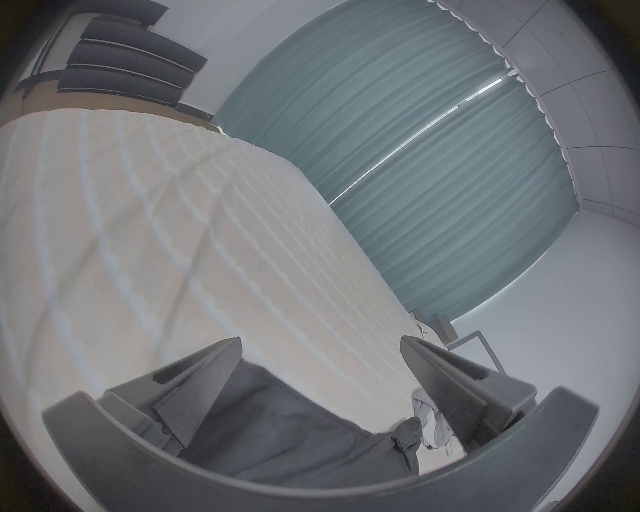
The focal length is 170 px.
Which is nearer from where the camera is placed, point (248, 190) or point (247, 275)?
point (247, 275)

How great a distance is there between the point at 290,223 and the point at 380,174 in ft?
3.81

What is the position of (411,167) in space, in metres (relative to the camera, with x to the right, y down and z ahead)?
(0.762, -0.728, 1.216)

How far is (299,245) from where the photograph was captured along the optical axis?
0.47 metres

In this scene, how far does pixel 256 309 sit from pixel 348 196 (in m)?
1.38

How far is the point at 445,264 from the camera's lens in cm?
138.4

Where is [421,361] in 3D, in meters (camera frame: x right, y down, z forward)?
(0.049, 0.050, 0.067)

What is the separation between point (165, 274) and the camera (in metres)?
0.16

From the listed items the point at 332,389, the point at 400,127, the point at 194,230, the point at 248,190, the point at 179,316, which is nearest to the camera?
the point at 179,316

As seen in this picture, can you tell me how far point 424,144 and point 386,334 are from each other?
4.774 ft

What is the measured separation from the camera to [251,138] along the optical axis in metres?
1.58

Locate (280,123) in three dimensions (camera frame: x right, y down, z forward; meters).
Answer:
(-0.379, -1.314, 1.429)

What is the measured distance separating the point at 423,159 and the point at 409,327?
128.7cm

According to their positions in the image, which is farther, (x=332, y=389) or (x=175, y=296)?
(x=332, y=389)

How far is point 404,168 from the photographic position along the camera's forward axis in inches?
48.62

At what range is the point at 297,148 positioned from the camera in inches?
57.19

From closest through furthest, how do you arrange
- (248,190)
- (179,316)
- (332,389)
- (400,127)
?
(179,316), (332,389), (248,190), (400,127)

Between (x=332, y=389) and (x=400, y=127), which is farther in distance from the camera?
(x=400, y=127)

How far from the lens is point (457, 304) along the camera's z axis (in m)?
1.48

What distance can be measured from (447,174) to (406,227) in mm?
586

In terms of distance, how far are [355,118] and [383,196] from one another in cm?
73.3

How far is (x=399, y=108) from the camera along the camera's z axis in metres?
1.09

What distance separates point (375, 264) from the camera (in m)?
1.54
